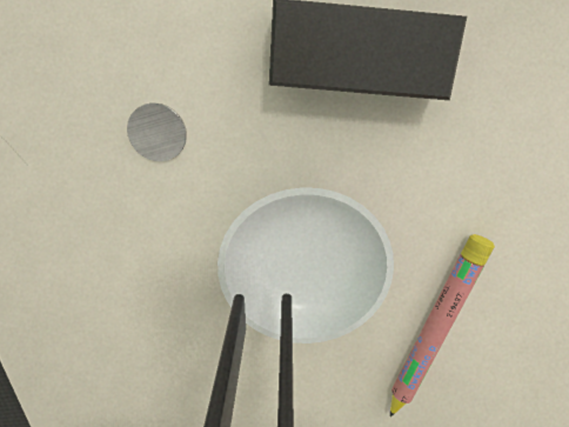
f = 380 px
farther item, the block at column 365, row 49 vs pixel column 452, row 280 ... pixel column 452, row 280
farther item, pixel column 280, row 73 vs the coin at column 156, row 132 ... the coin at column 156, row 132
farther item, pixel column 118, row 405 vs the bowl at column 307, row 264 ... pixel column 118, row 405
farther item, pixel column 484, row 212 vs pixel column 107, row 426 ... pixel column 107, row 426
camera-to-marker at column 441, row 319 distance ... 18.6 cm
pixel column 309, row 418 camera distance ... 22.6 cm
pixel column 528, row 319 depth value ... 19.8 cm
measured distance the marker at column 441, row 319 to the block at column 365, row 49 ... 13.1 cm
